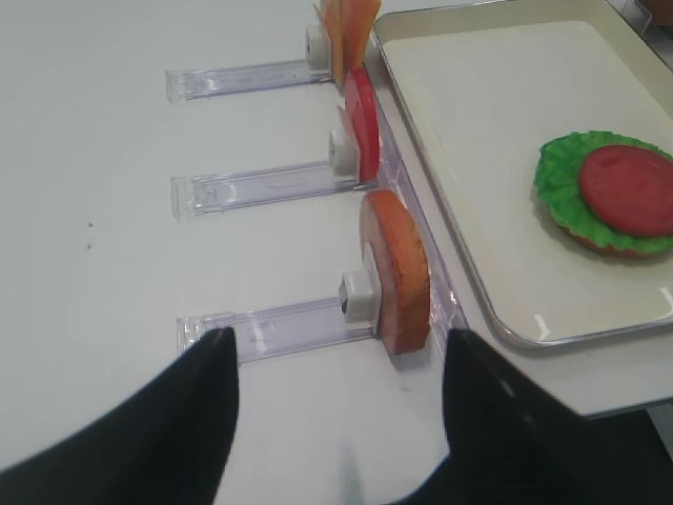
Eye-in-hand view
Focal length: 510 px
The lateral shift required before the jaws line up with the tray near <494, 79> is 6in to the right.
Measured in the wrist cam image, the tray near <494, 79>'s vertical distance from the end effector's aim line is 1in up.
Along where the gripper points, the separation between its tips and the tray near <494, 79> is 16in.
